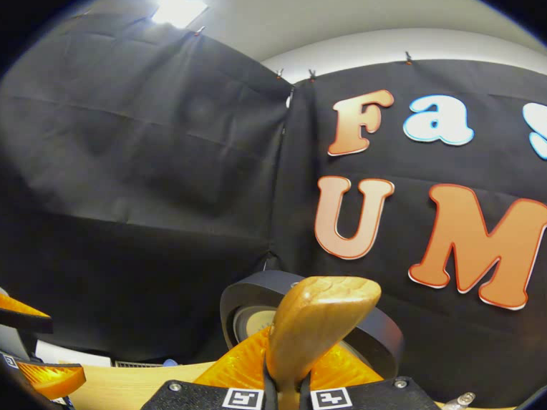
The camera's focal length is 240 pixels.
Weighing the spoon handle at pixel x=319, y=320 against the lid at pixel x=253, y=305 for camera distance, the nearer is the spoon handle.
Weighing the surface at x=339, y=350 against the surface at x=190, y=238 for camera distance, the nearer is the surface at x=339, y=350.
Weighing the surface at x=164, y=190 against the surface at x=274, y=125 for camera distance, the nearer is the surface at x=164, y=190.
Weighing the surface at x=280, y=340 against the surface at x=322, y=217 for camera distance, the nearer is the surface at x=280, y=340.
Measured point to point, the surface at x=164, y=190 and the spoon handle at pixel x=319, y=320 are 75 cm apart.
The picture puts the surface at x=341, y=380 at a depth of 7 cm.
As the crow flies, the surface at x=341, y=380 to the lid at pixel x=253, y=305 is 13 cm.
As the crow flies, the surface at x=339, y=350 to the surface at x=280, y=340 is 5 cm.
